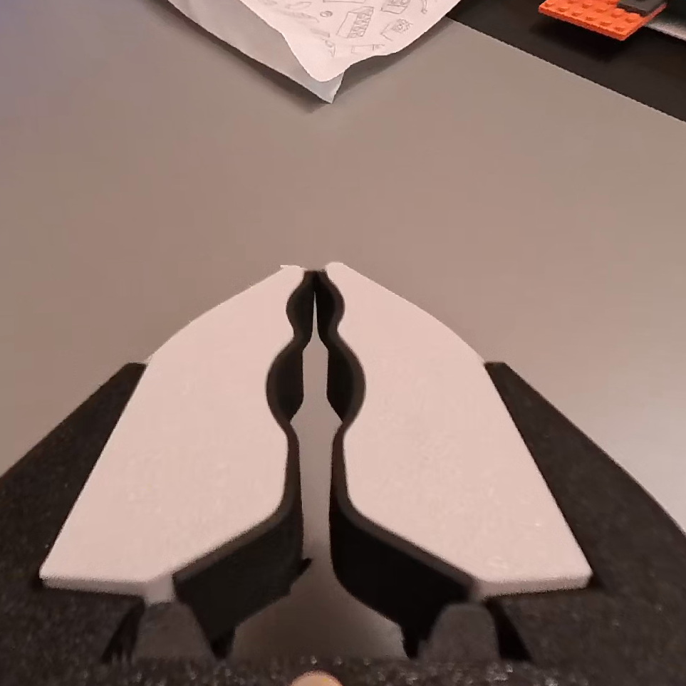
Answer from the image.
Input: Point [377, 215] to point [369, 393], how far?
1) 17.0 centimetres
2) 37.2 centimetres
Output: 1) 17.0 centimetres
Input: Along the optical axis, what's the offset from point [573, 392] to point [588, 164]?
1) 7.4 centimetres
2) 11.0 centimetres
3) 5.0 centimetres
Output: 3) 5.0 centimetres
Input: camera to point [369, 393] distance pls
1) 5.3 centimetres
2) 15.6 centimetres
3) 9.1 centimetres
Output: 3) 9.1 centimetres
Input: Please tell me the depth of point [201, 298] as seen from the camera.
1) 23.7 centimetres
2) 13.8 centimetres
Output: 1) 23.7 centimetres
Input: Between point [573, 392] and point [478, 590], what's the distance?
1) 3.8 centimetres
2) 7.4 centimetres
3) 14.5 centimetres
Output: 3) 14.5 centimetres
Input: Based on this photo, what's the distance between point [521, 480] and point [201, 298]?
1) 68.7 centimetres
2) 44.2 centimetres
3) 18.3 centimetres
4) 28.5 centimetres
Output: 3) 18.3 centimetres
